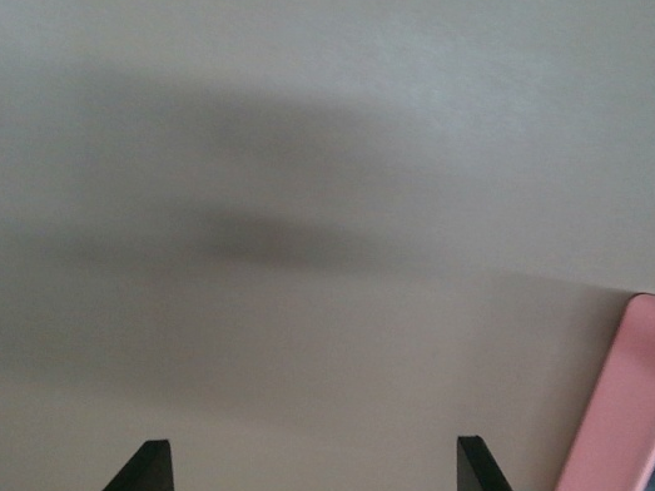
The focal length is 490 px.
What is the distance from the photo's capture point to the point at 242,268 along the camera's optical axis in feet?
1.330

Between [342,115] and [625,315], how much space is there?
28.5 cm

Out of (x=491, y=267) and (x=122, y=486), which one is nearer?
(x=122, y=486)

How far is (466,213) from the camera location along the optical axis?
1.262ft

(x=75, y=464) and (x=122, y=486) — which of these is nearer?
(x=122, y=486)

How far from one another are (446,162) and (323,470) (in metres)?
0.309

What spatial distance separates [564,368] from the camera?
1.372ft

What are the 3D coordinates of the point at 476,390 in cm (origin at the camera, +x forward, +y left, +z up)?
(42.7, -13.5, -13.1)

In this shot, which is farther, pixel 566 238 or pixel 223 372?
pixel 223 372

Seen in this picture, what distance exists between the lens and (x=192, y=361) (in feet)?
1.414

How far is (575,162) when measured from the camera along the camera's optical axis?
369 mm

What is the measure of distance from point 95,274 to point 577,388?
43.5 cm

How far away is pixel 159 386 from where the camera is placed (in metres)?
0.440

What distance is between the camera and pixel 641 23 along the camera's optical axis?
34.1 centimetres

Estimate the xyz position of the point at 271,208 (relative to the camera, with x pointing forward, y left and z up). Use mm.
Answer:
(391, 44, 29)

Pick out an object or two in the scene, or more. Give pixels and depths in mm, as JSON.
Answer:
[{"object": "bin", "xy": [628, 430], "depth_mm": 355}]

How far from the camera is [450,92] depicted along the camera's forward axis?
1.182 ft

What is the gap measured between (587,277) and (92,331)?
16.84 inches
